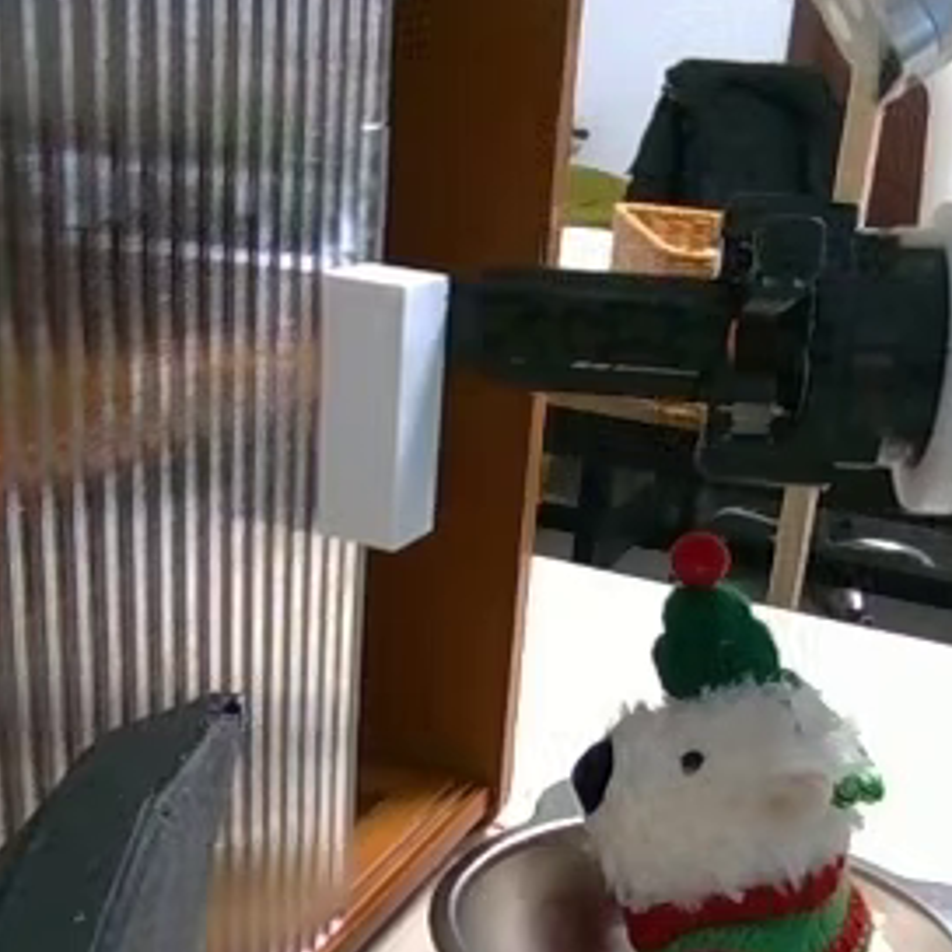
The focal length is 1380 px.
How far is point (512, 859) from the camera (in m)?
0.399
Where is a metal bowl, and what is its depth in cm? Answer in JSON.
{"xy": [523, 911], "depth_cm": 39.8}
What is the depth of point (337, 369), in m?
0.300
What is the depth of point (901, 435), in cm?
30.0
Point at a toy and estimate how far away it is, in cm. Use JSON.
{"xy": [726, 796], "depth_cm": 32.4}
